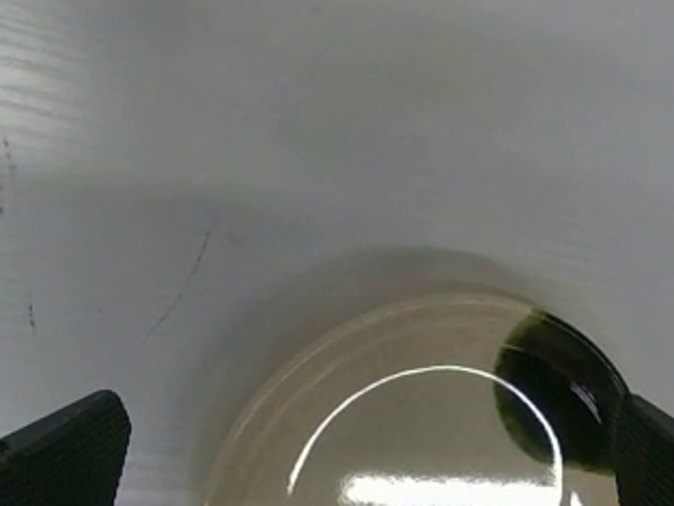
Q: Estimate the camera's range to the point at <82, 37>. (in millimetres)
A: 222 millimetres
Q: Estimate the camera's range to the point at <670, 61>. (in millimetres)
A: 262 millimetres
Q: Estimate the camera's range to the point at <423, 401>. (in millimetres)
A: 259 millimetres
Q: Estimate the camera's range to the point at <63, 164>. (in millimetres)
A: 226 millimetres
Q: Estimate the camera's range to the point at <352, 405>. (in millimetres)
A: 254 millimetres
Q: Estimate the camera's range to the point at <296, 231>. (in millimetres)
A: 244 millimetres
